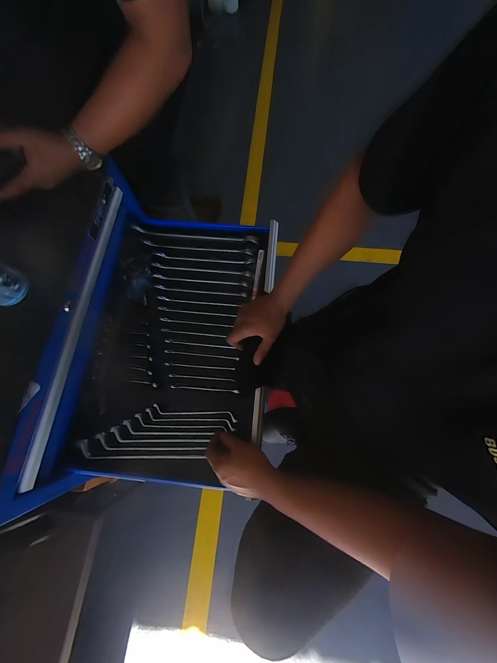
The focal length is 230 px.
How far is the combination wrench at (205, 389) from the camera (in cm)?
50.0
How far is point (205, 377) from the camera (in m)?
0.505
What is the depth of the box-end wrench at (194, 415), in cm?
49.1
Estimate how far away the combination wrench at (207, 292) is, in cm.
56.4
